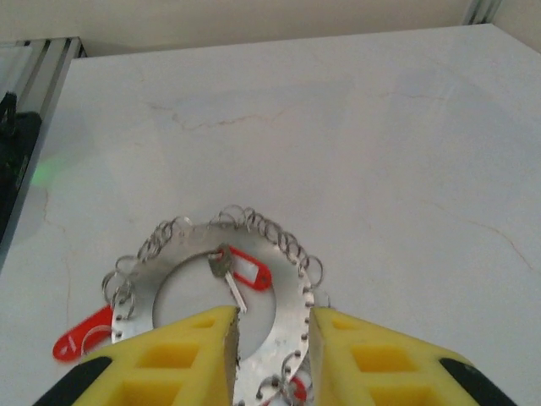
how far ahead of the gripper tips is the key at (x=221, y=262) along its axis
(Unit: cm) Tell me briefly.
13.9 centimeters forward.
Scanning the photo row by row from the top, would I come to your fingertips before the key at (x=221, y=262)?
No.
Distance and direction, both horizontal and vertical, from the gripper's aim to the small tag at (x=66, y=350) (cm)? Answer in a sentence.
Go 13.5 centimeters to the left and 11.2 centimeters down.
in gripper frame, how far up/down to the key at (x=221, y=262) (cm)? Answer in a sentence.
For the arm to point straight at the key at (x=221, y=262), its up/down shift in the tool frame is 8.4 centimeters down.
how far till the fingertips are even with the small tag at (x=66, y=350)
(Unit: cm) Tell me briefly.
8.0 centimeters along the approach axis.
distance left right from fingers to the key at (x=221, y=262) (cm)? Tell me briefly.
For the key at (x=221, y=262): 3.9 centimeters to the left.
